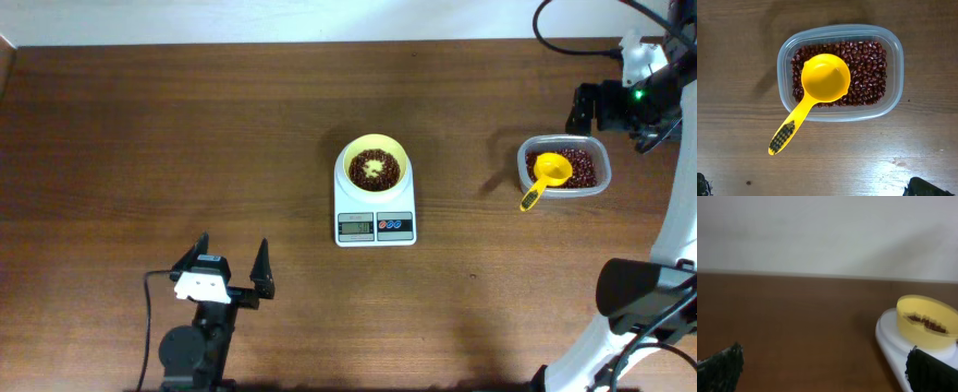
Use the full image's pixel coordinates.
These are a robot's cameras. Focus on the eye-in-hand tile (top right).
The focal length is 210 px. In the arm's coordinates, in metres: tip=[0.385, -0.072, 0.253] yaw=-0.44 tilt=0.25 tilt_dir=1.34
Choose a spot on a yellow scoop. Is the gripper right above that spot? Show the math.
Yellow scoop: at (820, 84)
Spot straight below the gripper: (816, 107)
Error right in the image ≈ 0.004 m
Error up in the image ≈ 0.034 m
Image right, in the arm's axes = (cos(yaw), sin(yaw)) = (cos(-0.44), sin(-0.44)) = (0.905, -0.426)
Image up, in the arm's axes = (-sin(yaw), cos(yaw)) = (0.426, 0.905)
Move = error right × image right + error up × image up = 0.004 × (0.905, -0.426) + 0.034 × (0.426, 0.905) = (0.018, 0.029) m
New position = tip + move = (0.385, -0.072) + (0.018, 0.029) = (0.403, -0.043) m
Length of the move = √(0.018² + 0.029²) = 0.034 m
Lined up (within 0.02 m)? 0.034 ≥ 0.02, so no
